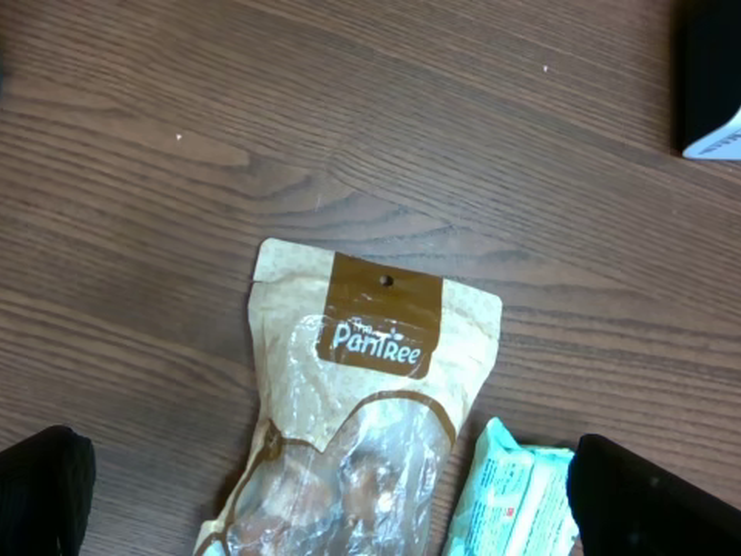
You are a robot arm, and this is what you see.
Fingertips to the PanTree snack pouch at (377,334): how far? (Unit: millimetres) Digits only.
191
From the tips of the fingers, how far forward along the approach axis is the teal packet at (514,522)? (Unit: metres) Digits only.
0.127
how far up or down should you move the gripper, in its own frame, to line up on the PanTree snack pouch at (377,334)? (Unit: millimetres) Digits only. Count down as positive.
81
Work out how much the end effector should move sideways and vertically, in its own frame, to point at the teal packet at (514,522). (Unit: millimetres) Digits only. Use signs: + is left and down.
-110, 182
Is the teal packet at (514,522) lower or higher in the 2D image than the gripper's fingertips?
lower
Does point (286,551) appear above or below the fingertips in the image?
below
